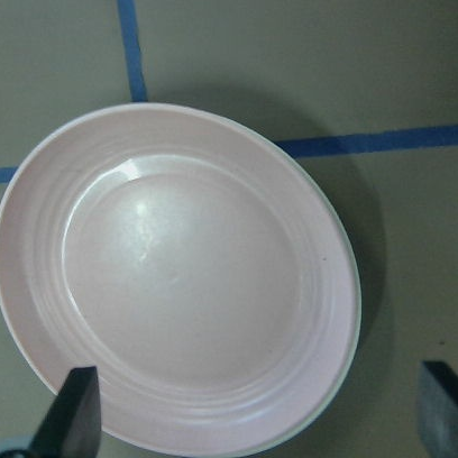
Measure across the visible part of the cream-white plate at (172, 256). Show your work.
True span: about 20.5 cm
Edge pixels: (24, 160), (332, 396)
Apparent span = sqrt((332 - 24)^2 + (396 - 160)^2) = 388 px
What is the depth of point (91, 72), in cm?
30.4
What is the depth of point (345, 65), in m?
0.262
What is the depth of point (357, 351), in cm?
29.0
